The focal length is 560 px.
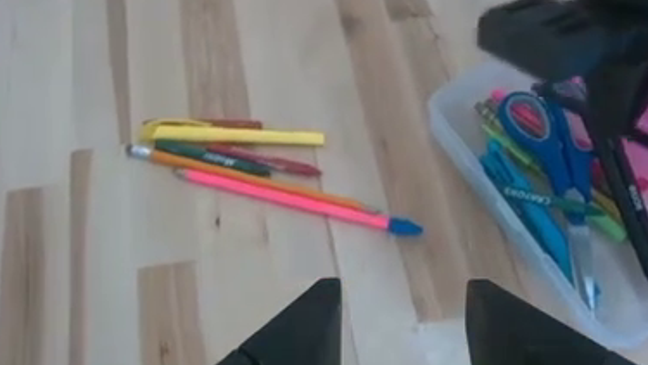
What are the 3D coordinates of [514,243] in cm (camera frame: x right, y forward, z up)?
(13.2, 38.3, -4.2)

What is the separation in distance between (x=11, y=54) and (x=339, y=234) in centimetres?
30.3

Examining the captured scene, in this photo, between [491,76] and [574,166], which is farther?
[491,76]

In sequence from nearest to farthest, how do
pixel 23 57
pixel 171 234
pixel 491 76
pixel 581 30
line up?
1. pixel 581 30
2. pixel 171 234
3. pixel 491 76
4. pixel 23 57

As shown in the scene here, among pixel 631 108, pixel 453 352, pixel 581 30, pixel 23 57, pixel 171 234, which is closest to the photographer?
pixel 581 30

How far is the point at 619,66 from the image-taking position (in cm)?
27.2

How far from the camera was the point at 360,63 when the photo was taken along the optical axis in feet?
1.538

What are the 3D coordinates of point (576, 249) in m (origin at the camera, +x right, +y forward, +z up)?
(0.173, 0.373, -0.046)

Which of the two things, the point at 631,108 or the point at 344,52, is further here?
the point at 344,52

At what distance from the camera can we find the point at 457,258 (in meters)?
0.389

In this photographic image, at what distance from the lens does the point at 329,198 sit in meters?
0.405

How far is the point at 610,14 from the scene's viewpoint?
0.848 feet

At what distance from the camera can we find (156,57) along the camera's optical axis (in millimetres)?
467

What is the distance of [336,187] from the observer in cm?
41.3

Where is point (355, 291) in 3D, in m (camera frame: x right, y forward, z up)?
(0.021, 0.377, -0.074)

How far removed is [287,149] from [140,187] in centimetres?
10.9

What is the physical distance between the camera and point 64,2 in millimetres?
494

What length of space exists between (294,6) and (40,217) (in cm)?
26.6

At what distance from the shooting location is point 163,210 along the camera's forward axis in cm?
40.2

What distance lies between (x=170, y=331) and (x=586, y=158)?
1.027 ft

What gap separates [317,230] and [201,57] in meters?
0.180

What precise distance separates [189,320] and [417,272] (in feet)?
0.509
